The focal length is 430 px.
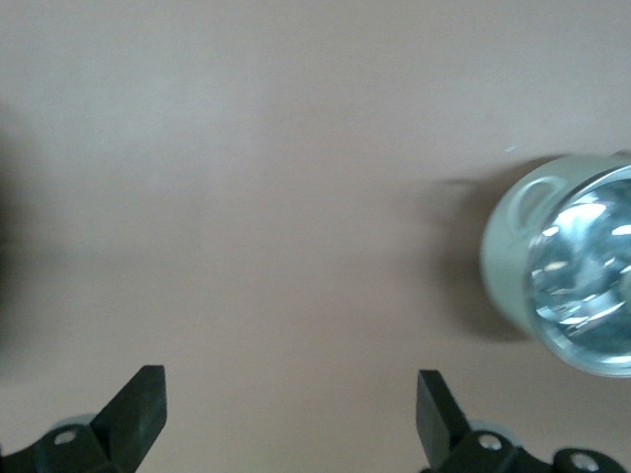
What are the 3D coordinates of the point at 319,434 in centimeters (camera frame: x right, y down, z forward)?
(0.6, 29.7, 64.2)

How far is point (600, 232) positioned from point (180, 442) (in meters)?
0.654

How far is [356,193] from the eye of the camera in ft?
1.867

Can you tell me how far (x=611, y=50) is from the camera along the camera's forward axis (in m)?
0.536

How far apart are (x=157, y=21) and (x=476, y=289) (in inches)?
21.53

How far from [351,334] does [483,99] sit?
1.192 ft

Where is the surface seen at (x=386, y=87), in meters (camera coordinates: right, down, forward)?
(0.091, -0.191, 0.543)

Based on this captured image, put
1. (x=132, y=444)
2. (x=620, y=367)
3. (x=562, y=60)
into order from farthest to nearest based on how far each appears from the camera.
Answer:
(x=562, y=60)
(x=620, y=367)
(x=132, y=444)

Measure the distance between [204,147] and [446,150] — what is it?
0.316m

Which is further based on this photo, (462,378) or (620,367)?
(462,378)

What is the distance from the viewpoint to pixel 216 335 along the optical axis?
1.994 ft

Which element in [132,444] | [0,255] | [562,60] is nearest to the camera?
[132,444]

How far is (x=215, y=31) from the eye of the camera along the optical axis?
52.7cm

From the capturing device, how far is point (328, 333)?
60.9 centimetres

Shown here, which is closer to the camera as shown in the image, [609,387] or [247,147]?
[247,147]

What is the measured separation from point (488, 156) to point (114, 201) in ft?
1.640

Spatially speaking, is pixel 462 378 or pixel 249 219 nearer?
pixel 249 219

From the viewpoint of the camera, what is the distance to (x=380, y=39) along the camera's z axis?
530 mm

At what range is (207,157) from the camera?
0.557 meters

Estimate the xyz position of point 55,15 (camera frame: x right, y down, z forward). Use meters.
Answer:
(-0.320, -0.272, 0.520)

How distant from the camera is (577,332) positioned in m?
0.492

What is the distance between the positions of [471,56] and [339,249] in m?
0.301

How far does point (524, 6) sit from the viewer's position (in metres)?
0.524
